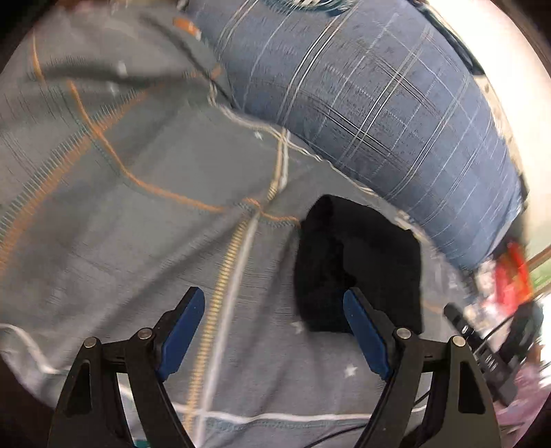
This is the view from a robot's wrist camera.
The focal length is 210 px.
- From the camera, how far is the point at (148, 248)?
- The point at (148, 248) has a depth from the camera of 6.3in.
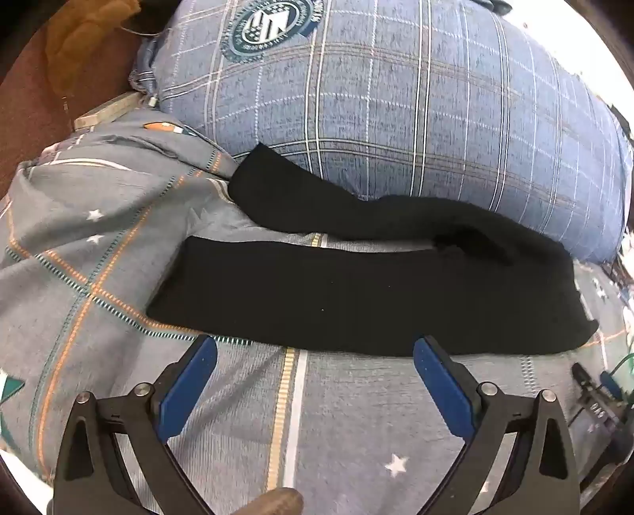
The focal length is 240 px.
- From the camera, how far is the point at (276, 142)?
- The point at (276, 142) has a depth from the camera of 11.6in.
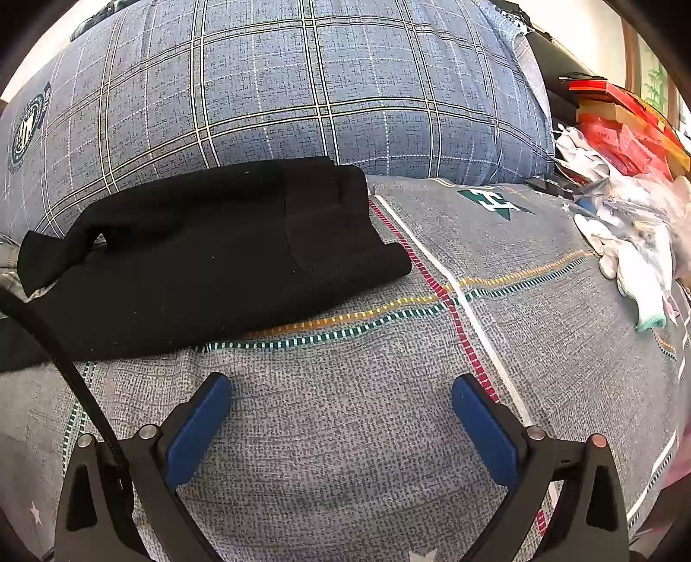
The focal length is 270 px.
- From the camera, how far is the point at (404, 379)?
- The point at (404, 379) has a depth from the camera of 4.6in.
